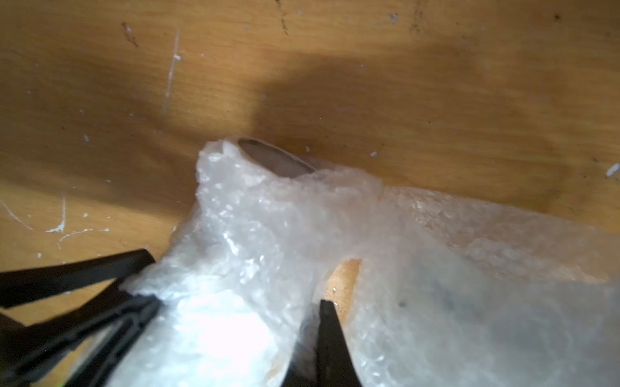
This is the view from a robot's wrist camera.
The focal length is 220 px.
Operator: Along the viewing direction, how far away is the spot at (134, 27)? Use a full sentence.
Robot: The spot at (134, 27) lies at roughly 0.161m from the camera.
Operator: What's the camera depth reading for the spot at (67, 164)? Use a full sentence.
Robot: Looking through the camera, the spot at (67, 164) is about 0.197m away.
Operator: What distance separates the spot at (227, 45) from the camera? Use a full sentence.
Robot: The distance from the camera to the spot at (227, 45) comes out to 0.152m.
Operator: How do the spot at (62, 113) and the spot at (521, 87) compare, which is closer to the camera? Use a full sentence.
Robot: Of the spot at (62, 113) and the spot at (521, 87), the one in front from the camera's view is the spot at (521, 87).
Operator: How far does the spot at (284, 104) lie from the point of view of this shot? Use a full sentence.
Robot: The image puts the spot at (284, 104) at a depth of 0.153m.
